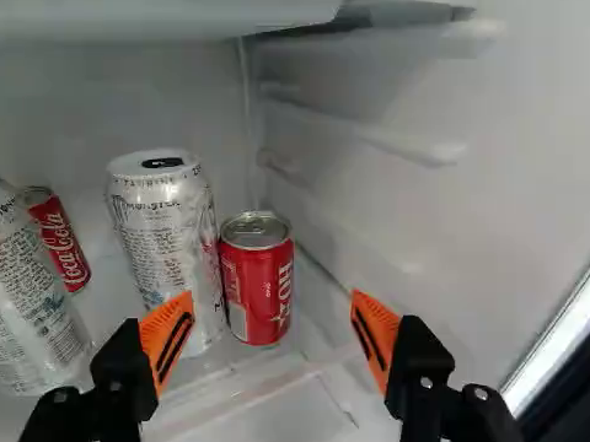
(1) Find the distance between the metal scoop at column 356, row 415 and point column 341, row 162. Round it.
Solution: not in view
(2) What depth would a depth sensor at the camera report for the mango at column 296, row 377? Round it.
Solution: not in the image
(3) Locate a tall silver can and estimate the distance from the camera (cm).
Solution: column 160, row 226, 17 cm
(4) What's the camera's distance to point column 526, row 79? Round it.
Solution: roughly 15 cm
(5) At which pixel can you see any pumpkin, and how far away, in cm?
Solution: no pumpkin in this image
